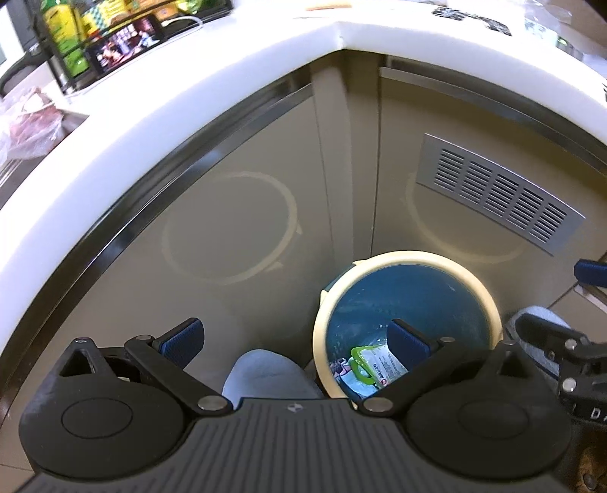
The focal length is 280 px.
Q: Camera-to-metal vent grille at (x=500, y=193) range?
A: Roughly 10.8 inches.
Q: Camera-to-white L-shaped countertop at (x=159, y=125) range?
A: Roughly 6.1 inches.
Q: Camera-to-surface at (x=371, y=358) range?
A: Roughly 21.4 inches.
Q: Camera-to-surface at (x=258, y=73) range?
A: Roughly 7.7 inches.
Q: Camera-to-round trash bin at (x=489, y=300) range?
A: Roughly 13.9 inches.
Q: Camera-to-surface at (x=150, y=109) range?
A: Roughly 5.8 inches.
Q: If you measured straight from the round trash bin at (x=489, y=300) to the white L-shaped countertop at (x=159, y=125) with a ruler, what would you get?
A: Roughly 18.1 inches.
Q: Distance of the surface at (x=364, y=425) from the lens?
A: Roughly 2.0 inches.
